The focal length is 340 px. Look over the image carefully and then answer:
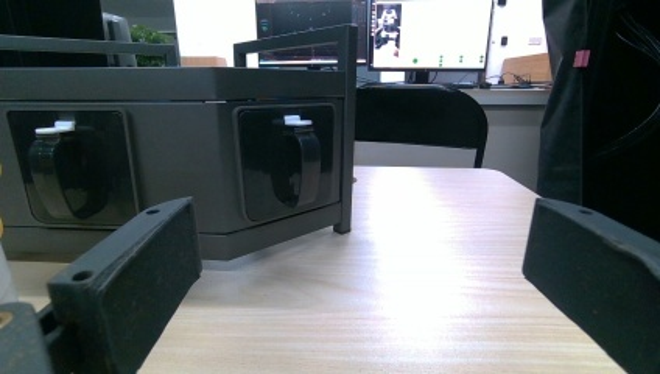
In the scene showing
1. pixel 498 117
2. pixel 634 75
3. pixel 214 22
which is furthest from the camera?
pixel 214 22

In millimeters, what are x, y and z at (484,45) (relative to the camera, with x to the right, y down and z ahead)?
(780, -707, 1689)

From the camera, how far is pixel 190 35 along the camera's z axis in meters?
3.886

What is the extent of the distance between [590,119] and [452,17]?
2.746 feet

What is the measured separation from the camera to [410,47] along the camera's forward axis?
1.755m

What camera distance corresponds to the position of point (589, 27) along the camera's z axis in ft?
3.670

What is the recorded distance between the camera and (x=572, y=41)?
115.3 centimetres

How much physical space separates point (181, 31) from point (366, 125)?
3.748m

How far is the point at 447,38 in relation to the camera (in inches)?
67.30

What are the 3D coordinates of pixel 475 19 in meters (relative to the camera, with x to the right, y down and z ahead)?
(0.723, -0.827, 1.663)

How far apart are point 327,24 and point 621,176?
4.836 feet

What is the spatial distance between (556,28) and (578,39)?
3.32 inches

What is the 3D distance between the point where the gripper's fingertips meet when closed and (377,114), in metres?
0.945

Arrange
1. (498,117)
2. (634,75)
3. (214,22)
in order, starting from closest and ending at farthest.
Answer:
(634,75), (498,117), (214,22)

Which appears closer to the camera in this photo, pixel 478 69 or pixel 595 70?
pixel 595 70

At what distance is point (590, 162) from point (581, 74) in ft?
1.029

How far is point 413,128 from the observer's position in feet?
3.295

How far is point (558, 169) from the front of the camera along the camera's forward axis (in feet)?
4.105

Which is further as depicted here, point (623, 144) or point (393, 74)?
point (393, 74)

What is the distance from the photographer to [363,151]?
3.819 feet

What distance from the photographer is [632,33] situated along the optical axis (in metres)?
1.095

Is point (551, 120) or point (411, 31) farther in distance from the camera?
point (411, 31)

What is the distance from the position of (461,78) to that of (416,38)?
0.329 meters

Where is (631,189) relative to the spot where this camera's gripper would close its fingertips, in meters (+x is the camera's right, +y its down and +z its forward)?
(1.027, 0.001, 1.041)

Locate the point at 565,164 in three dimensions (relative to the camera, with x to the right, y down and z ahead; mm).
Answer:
(869, -83, 1236)

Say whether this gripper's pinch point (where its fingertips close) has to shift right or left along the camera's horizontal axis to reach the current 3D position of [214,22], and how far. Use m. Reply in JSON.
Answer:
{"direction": "left", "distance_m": 1.293}
